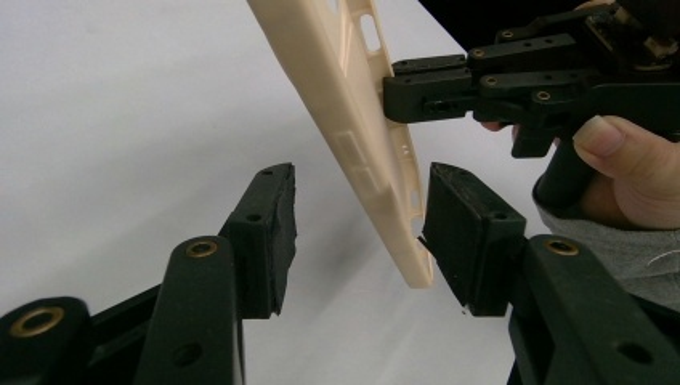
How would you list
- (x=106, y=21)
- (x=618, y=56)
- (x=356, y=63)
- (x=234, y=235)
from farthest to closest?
(x=106, y=21) → (x=618, y=56) → (x=356, y=63) → (x=234, y=235)

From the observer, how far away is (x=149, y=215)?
0.180 m

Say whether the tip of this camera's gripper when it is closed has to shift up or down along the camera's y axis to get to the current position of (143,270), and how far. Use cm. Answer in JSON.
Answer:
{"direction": "down", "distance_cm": 3.0}

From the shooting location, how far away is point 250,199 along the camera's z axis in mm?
88

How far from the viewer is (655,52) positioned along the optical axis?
0.141m

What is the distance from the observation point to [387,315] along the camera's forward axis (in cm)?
22.0

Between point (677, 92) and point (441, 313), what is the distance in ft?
0.571

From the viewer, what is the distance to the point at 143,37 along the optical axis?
0.762 feet

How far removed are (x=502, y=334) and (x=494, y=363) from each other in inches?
1.00

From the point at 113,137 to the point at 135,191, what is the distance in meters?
0.036

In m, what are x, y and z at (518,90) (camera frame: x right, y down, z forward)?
(0.077, -0.044, 0.149)

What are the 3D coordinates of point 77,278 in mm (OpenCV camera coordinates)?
(-116, 38, 153)

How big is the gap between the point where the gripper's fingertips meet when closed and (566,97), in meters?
0.100

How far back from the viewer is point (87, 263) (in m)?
0.157

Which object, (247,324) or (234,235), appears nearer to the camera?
(234,235)

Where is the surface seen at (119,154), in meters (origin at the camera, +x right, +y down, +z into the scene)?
(-0.119, -0.020, 0.187)

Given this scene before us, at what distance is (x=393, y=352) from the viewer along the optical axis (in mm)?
209

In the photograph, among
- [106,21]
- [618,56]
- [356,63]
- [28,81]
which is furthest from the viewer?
[106,21]

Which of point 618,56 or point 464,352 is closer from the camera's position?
point 618,56

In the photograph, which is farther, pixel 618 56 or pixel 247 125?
pixel 247 125

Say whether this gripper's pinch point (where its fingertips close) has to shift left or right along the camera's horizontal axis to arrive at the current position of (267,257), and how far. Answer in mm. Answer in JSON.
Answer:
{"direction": "left", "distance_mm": 26}

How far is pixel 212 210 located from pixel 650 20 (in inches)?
8.85

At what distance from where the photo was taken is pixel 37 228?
0.154 meters

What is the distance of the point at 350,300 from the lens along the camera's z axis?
0.212m

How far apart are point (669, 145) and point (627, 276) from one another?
10.6cm

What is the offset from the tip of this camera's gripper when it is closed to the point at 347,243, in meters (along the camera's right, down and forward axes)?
(-0.005, 0.026, 0.118)

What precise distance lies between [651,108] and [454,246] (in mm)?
117
